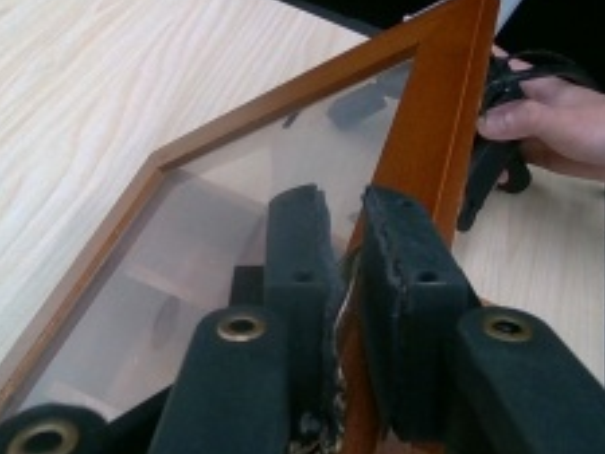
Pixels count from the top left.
Question: Compute the depth of the frame rail at pixel (x=442, y=106) in camera coordinates.
Answer: About 16.3 cm

Question: Is the spot at (x=509, y=331) nearer to the camera than the spot at (x=544, y=235), or the other way round?
Answer: The spot at (x=509, y=331)

Question: For this photo, is the spot at (x=434, y=253) or the spot at (x=533, y=132) closer to the camera?
Answer: The spot at (x=434, y=253)

